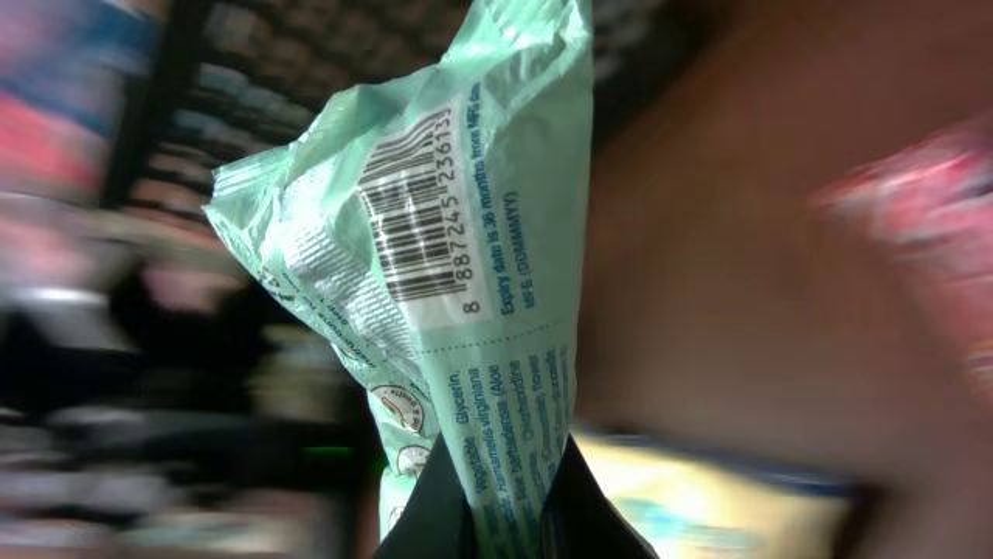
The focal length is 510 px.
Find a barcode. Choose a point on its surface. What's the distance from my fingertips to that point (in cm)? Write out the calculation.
Where the fingertips would meet: pixel (490, 462), depth ≈ 9.5 cm
Barcode: pixel (411, 180), depth ≈ 6.8 cm
Ahead = object depth − fingertip depth = 6.8 − 9.5 = -2.7 cm
Right of the fingertips ≈ -1.1 cm
Down from the fingertips ≈ -4.8 cm
Distance = √(ahead² + right² + down²) = √((-2.7)² + (-1.1)² + (-4.8)²) = 5.6 cm
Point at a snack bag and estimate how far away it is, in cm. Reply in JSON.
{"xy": [916, 201], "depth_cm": 20.2}
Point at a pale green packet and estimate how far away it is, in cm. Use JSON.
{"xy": [401, 222], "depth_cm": 6.8}
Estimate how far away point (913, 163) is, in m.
0.208
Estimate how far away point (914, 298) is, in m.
0.189
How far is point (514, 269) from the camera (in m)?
0.068
